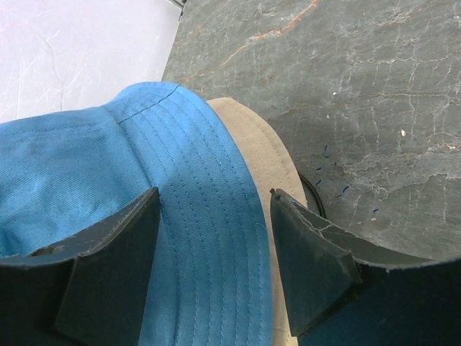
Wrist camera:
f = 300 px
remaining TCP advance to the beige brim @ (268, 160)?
Still 4cm.
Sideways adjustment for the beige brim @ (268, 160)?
Just about 3cm right.
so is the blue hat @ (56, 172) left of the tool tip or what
Yes
